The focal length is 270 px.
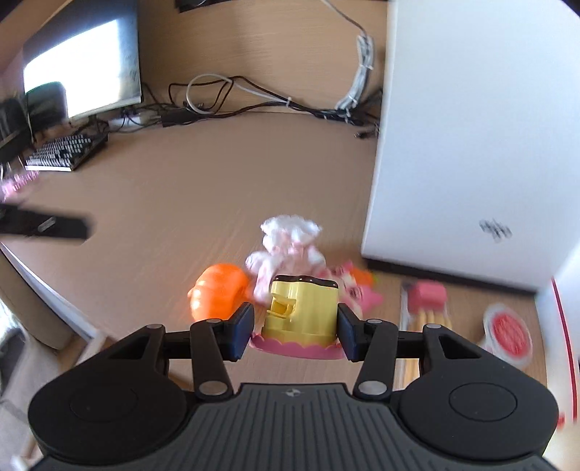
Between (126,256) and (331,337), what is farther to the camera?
(126,256)

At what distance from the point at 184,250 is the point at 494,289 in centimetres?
30.1

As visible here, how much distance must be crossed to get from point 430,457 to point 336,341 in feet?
0.268

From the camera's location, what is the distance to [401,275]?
223mm

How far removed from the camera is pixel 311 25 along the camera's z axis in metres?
0.409

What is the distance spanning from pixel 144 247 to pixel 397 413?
0.909ft

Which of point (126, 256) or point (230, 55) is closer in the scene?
point (126, 256)

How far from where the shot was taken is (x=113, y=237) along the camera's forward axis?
270 mm

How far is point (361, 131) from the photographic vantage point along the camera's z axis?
1.428 feet

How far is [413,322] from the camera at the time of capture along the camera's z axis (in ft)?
0.586

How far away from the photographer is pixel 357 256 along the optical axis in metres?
0.240

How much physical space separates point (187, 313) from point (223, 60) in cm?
58.0

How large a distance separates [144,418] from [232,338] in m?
0.051

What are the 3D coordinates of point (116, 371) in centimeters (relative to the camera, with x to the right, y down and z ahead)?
(-4.6, 3.3, 5.3)

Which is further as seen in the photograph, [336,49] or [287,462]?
[336,49]

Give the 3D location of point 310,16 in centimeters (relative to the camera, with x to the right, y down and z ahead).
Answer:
(3.3, -44.6, 39.6)

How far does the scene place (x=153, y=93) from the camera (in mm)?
614

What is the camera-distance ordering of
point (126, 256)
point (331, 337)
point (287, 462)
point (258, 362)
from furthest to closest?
point (126, 256) > point (258, 362) > point (331, 337) > point (287, 462)

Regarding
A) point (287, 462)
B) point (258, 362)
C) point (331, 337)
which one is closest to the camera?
point (287, 462)

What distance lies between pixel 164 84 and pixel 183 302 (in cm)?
66.8

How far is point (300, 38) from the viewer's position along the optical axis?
435 mm

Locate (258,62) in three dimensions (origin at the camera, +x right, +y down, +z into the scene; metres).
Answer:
(-0.078, -0.397, 0.499)

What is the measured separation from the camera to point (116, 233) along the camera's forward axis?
0.902 ft
